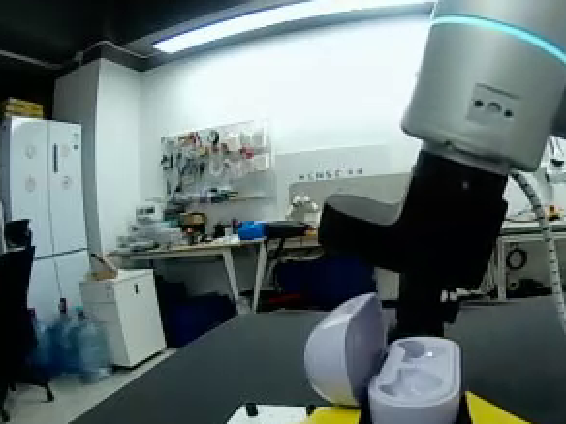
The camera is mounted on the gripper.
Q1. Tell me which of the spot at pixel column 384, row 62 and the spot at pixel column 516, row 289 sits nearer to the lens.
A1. the spot at pixel column 516, row 289

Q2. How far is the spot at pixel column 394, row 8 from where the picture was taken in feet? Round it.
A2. 10 feet

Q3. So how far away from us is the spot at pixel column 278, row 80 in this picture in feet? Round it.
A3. 11 feet

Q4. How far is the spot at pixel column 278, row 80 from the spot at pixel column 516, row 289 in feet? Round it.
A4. 8 feet

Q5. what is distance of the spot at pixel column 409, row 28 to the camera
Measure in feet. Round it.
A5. 10 feet

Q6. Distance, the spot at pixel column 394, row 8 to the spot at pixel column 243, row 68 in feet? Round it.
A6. 5 feet

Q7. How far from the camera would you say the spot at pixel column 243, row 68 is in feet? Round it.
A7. 12 feet

